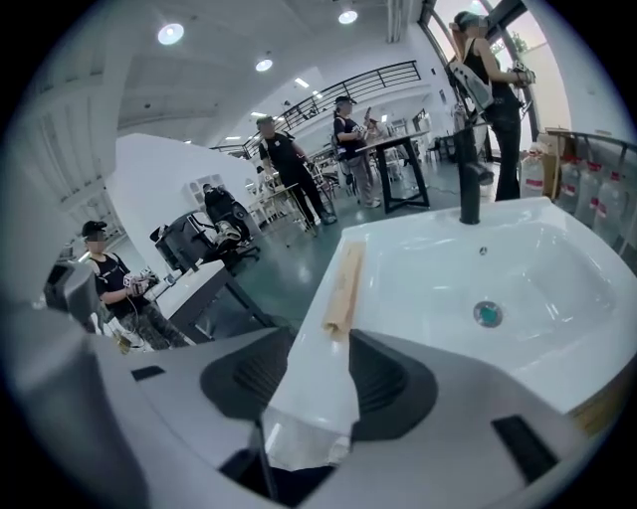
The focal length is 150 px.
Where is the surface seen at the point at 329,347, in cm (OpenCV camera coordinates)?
(1.2, 11.2, 16.2)

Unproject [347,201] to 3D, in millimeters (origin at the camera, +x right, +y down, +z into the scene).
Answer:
(503, -940, 2572)

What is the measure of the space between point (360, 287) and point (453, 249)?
7.13 inches

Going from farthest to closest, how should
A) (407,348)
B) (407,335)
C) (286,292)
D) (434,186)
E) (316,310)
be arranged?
(434,186) > (286,292) > (316,310) > (407,335) > (407,348)

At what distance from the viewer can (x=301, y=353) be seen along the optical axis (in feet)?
0.55

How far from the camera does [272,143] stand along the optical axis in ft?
4.71

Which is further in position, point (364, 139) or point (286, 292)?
point (364, 139)

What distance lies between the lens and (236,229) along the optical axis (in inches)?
73.49

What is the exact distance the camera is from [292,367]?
6.11 inches

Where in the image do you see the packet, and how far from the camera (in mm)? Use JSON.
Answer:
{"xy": [342, 289], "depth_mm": 217}

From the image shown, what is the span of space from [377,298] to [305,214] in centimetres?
192.9

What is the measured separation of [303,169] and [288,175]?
0.20 meters

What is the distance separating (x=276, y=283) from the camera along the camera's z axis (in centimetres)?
129.9

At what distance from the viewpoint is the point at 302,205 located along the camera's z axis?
6.321ft

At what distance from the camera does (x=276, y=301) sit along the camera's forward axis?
3.588 ft

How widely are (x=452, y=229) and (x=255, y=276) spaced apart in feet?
5.54

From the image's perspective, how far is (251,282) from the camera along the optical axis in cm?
149.0
